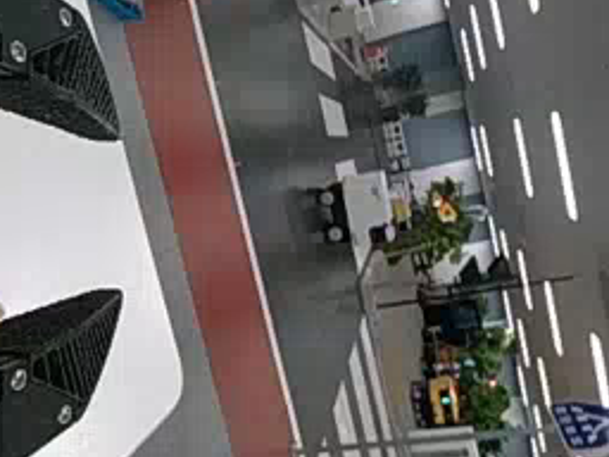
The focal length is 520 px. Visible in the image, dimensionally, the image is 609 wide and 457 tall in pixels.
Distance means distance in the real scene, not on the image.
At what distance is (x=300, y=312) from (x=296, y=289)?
18.7 centimetres

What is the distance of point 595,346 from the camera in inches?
247.49

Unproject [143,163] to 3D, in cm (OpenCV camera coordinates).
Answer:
(-68.4, -27.9, 218.8)

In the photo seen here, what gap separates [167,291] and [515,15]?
672.0cm

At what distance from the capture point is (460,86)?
44.656ft

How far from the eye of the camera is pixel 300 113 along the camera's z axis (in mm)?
5450

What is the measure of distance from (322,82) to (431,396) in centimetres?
542.8

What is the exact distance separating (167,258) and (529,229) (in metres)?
8.277

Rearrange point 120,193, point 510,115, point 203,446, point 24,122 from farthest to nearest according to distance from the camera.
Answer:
point 510,115 > point 203,446 > point 120,193 > point 24,122

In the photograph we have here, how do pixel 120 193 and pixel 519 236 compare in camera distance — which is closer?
pixel 120 193

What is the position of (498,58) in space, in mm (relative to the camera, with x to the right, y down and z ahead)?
(3257, -2864, 8564)

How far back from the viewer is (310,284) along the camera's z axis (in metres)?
4.475

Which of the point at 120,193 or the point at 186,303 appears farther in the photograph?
the point at 186,303

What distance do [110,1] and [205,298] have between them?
1.372m

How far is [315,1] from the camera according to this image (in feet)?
21.764

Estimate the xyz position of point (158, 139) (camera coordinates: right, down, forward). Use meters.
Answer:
(-0.666, -0.407, 2.337)

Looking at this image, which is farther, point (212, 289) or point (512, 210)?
point (512, 210)

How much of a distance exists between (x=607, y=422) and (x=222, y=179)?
247.6 centimetres

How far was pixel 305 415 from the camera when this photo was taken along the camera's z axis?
3680 mm

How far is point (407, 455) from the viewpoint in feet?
23.154

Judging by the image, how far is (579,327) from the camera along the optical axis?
22.568 feet

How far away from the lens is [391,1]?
13161mm

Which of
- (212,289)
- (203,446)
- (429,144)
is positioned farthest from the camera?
(429,144)
